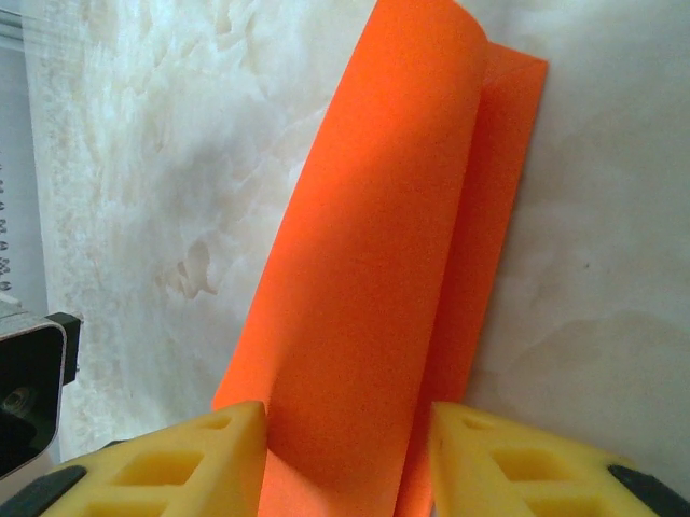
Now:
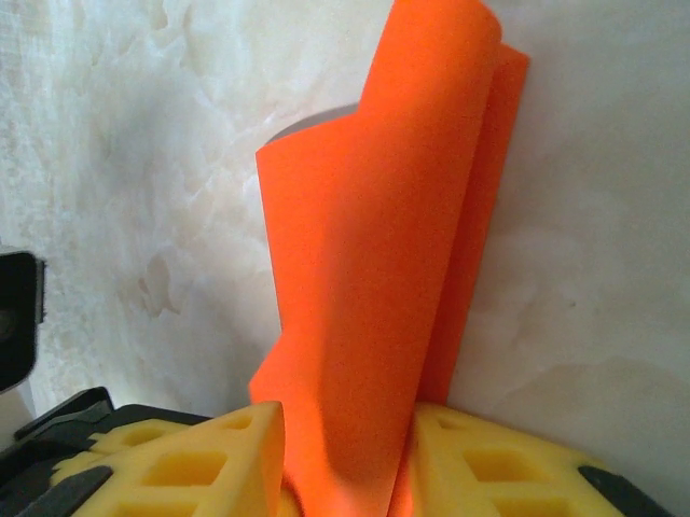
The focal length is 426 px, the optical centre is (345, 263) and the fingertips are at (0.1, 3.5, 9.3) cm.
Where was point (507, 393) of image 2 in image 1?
[525, 350]
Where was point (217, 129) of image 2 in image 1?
[269, 122]
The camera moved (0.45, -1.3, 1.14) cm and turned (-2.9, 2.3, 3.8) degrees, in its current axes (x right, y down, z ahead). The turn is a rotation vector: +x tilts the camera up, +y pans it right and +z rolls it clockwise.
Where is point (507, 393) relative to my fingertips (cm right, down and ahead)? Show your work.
Match in image 1: (525, 350)
Lens distortion: small
Corrected for the turn = (525, 350) rotated by (2.9, -2.3, -3.8) degrees = (508, 315)
Parallax in y = 315 - 393 = -78 px
Pixels from centre = 315 - 263 = 52 px
Depth = (focal length * move down - pixels from centre * move ahead) / parallax = (426 * (-1.3) - 52 * 1.14) / (-78) = (-553.8 - 59.28) / (-78) = -613.08 / (-78) = 7.9 cm
Right of the camera = (x - centre x) * depth / focal length = (507 - 345) * 7.9 / 426 = 3.0 cm
Down from the camera = (y - centre y) * depth / focal length = (393 - 263) * 7.9 / 426 = 2.4 cm
From the fingertips = (right, down, depth) - fingertips = (3.0, 2.4, 7.9) - (0.1, 3.5, 9.3) = (2.9, -1.1, -1.4) cm
Between the fingers? maybe
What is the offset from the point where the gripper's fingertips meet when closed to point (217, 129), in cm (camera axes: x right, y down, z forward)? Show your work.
Match in image 1: (269, 122)
Lens distortion: small
Corrected for the turn = (269, 122) rotated by (2.9, -2.3, -3.8) degrees = (239, 102)
Parallax in y = 102 - 129 = -27 px
Pixels from centre = 102 - 263 = -161 px
Depth = (focal length * move down - pixels from centre * move ahead) / parallax = (426 * (-1.3) - (-161) * 1.14) / (-27) = (-553.8 - (-183.54)) / (-27) = -370.26 / (-27) = 13.7 cm
Right of the camera = (x - centre x) * depth / focal length = (217 - 345) * 13.7 / 426 = -4.1 cm
Down from the camera = (y - centre y) * depth / focal length = (129 - 263) * 13.7 / 426 = -4.3 cm
From the fingertips = (right, down, depth) - fingertips = (-4.1, -4.3, 13.7) - (0.1, 3.5, 9.3) = (-4.2, -7.8, 4.4) cm
Between the fingers? no
